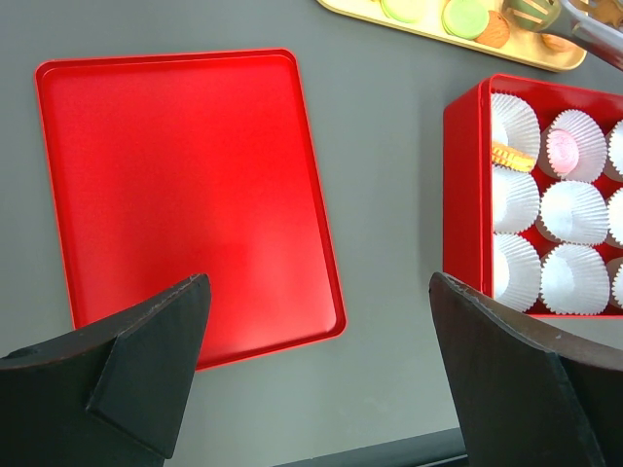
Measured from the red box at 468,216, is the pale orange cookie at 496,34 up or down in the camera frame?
up
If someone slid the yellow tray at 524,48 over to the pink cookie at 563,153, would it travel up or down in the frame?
down
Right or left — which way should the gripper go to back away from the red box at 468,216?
left
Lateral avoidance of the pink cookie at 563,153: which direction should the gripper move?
left
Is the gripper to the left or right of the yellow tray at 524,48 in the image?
left
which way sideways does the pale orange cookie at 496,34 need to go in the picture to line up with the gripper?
left
